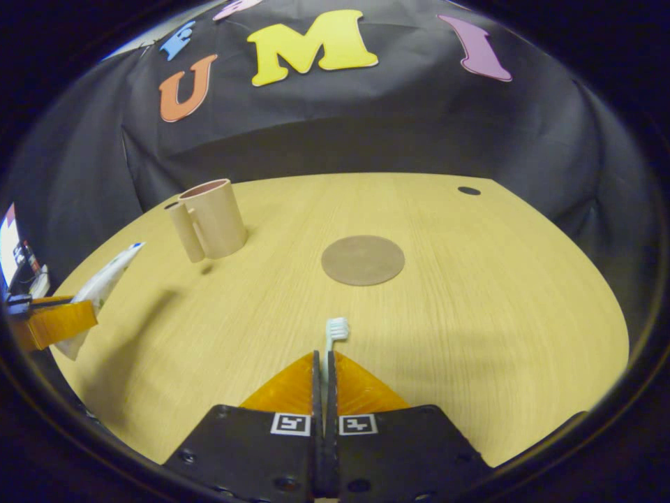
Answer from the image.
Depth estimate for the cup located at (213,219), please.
9.7 inches
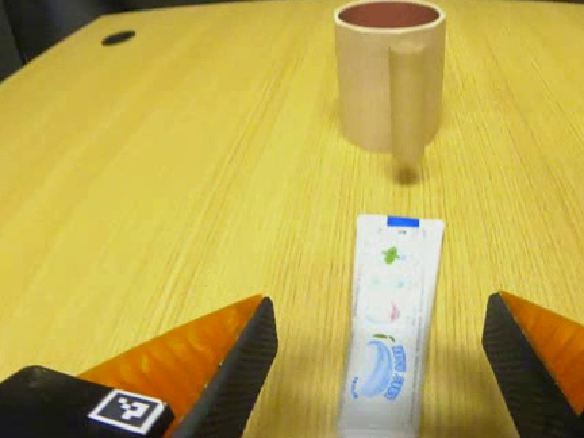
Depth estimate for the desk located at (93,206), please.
11.2 inches
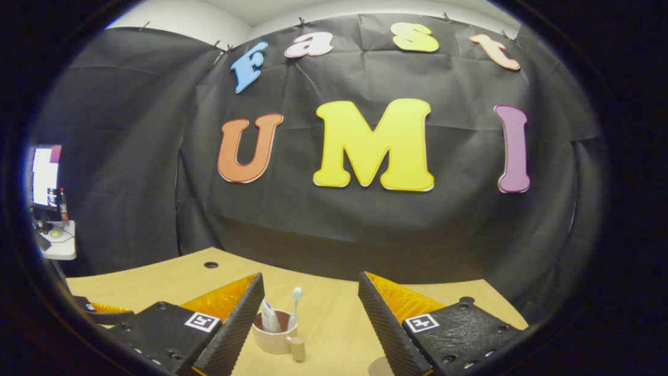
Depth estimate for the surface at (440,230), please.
19.2 inches
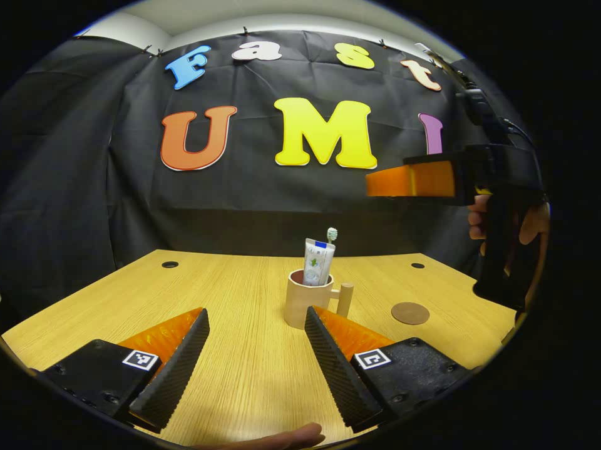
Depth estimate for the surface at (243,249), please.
23.7 inches
